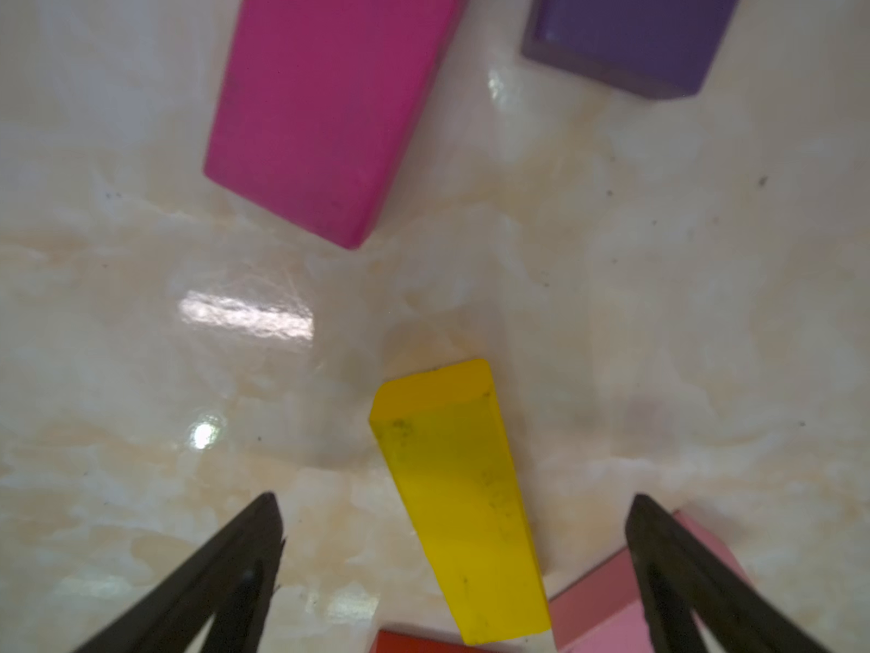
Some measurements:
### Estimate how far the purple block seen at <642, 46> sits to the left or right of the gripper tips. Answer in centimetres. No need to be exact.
I'd say 3 centimetres right.

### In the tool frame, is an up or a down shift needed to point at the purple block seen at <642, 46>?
Move up.

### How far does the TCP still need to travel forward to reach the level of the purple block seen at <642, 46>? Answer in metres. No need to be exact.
About 0.01 metres, forward only.

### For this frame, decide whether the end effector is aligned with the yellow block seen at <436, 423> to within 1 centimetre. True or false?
false

